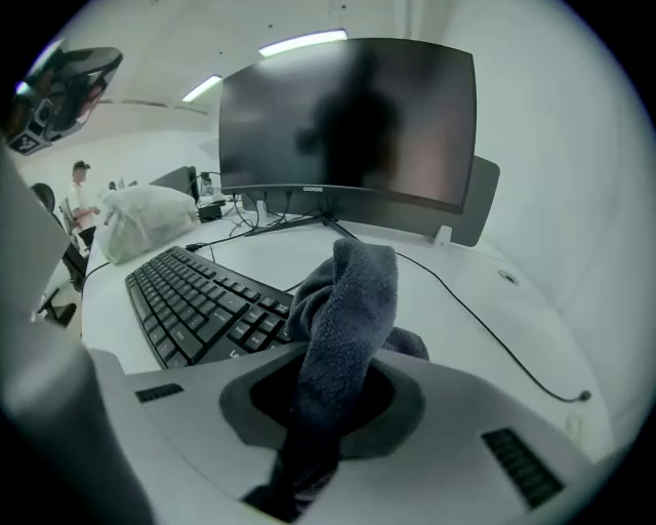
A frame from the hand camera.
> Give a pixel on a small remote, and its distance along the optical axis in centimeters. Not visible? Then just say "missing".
missing
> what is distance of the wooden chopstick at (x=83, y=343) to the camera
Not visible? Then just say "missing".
missing
